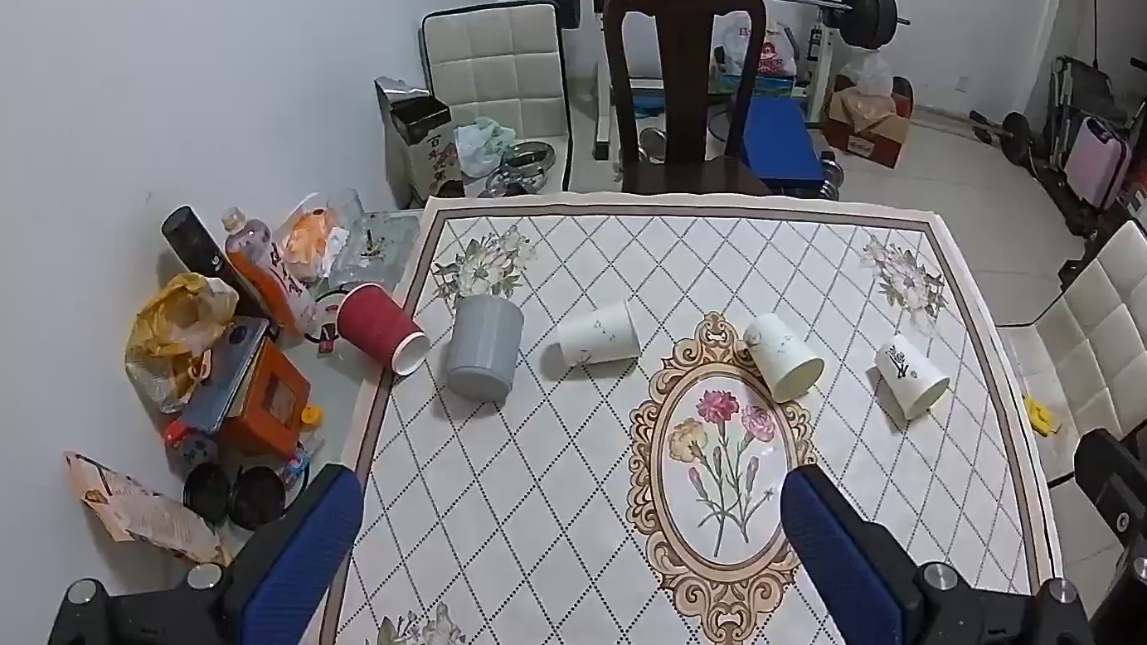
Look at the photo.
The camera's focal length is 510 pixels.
Poking the grey cup @ (479, 360) so it drifts away from the white paper cup @ (788, 364): right or left side, as the camera sees it?
(a) left
(b) right
(b) right
To make the grey cup @ (479, 360)'s bounding box enclose the white paper cup @ (788, 364) as well, do you extend it on the right or left side?
(a) right
(b) left
(a) right
